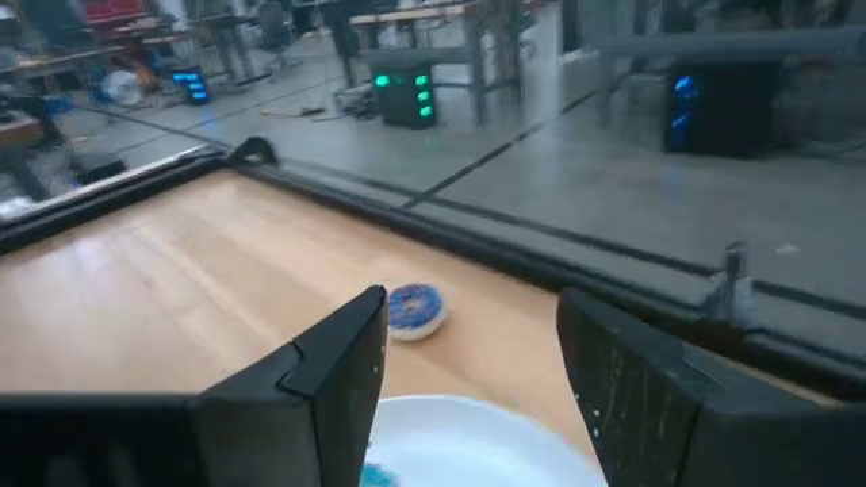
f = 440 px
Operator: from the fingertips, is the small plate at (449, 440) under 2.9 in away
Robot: nope
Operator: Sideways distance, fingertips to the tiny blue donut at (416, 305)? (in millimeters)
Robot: left 22 mm
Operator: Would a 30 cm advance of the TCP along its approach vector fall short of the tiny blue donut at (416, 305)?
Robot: nope
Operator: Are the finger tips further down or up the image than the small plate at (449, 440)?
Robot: up
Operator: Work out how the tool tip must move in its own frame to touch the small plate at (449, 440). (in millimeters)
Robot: left 2 mm, then down 113 mm, then forward 73 mm
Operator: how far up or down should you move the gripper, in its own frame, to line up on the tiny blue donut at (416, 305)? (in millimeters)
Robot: down 96 mm
